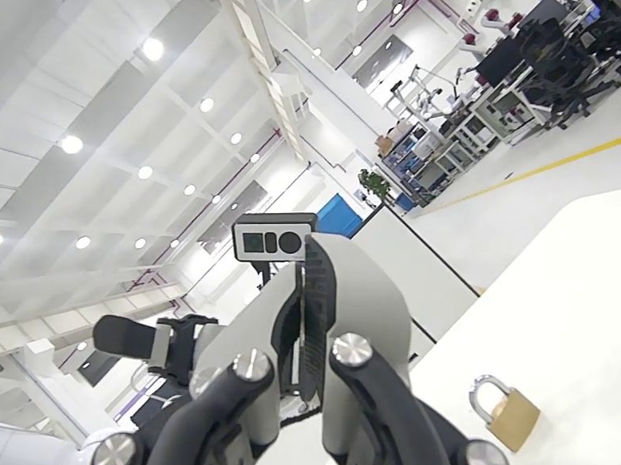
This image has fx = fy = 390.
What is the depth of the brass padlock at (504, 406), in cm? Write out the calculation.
Physical size ~ 4.1 cm
Edges: (487, 425), (518, 391)
Size in the image = sqrt((518 - 487)**2 + (425 - 391)**2) = 46 px
Depth = focal length * physical size / size in the image = 390 * 4.1 / 46 = 34.8 cm
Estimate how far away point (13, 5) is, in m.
2.93
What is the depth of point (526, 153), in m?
4.29
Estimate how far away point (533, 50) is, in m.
3.92
